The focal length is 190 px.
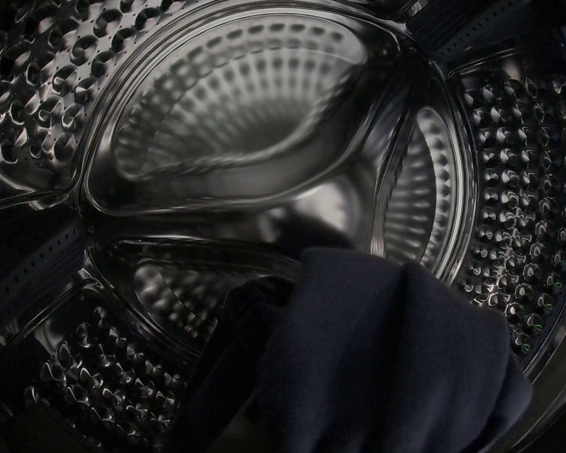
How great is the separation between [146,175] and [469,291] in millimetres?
422

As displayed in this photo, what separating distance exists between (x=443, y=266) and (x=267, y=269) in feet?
0.84

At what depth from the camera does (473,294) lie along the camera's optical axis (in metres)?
0.18

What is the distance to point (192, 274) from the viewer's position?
199 mm

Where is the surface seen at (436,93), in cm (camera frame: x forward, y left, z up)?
(16.1, -17.0, 16.2)

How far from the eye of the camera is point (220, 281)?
0.20m

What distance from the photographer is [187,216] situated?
0.17 metres

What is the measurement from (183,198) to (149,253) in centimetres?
7.2

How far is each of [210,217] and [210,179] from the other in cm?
3.4

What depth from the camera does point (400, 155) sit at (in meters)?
0.17

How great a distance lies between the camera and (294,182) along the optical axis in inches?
6.22

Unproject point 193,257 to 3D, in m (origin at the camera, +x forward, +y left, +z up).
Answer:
(0.186, 0.090, -0.029)

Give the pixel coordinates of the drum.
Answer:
(246, 112)

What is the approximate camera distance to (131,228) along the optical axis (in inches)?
6.72

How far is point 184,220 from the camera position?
0.17m
